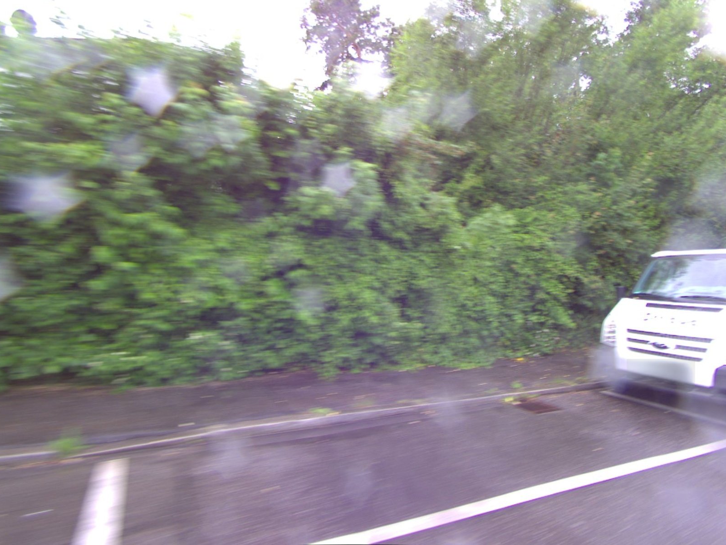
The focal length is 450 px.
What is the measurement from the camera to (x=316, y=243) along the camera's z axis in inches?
251

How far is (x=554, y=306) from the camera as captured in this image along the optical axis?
8.14 m

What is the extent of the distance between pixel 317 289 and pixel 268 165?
2.00m

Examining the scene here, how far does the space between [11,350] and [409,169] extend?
5502 millimetres

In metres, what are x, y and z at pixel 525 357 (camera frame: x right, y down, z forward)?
(2.83, 1.42, 7.81)

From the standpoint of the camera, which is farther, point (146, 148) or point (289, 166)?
point (289, 166)

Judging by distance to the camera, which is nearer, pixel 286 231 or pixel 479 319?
pixel 286 231

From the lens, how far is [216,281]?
5449mm

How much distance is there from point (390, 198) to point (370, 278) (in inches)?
52.5

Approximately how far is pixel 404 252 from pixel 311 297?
5.97 ft

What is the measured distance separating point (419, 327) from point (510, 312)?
1825 mm

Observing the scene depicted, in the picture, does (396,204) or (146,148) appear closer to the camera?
(146,148)

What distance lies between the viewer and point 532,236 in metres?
8.31

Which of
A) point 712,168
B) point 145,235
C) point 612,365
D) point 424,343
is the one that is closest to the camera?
point 145,235

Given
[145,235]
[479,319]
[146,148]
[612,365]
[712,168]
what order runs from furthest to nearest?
[712,168] → [479,319] → [612,365] → [145,235] → [146,148]

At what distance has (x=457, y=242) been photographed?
7.28 m

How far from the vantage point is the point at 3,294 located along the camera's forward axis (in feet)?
15.8

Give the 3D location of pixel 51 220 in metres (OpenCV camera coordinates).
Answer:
(-3.64, -0.58, 5.18)

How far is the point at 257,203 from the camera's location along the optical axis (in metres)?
6.72

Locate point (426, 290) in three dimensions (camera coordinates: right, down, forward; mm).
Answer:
(1046, 291, 7407)

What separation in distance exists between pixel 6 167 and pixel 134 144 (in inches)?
50.7

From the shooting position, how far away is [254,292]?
6116 mm

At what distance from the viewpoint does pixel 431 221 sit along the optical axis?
7565 mm
